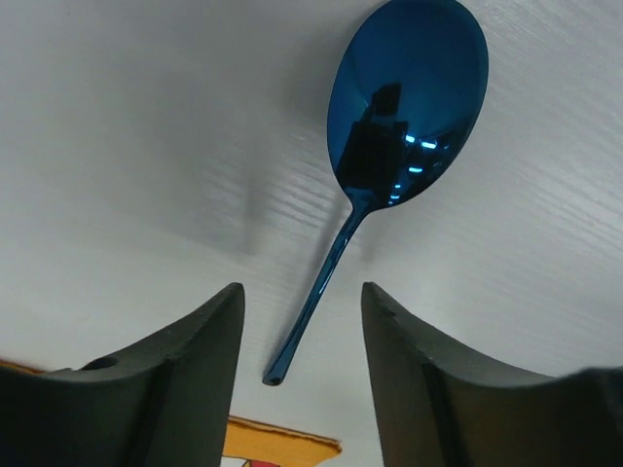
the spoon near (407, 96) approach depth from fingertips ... 1.0 centimetres
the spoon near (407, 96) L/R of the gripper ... Right
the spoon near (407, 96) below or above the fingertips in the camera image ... Above
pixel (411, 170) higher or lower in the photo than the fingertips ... Higher
